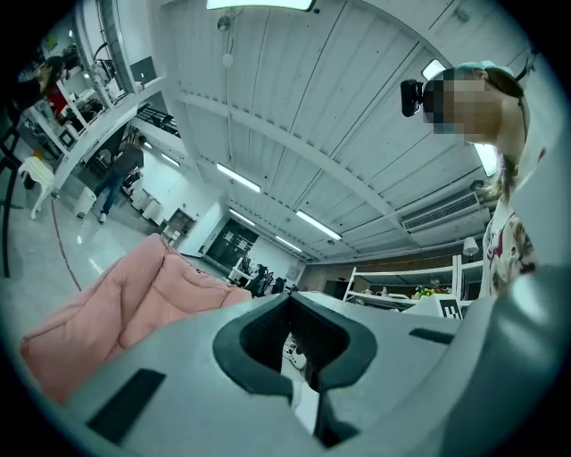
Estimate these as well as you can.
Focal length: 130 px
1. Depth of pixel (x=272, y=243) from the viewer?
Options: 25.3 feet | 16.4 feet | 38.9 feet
16.4 feet
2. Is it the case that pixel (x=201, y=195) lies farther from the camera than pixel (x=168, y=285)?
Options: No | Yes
Yes
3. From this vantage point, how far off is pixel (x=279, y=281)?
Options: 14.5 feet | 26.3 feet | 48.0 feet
14.5 feet
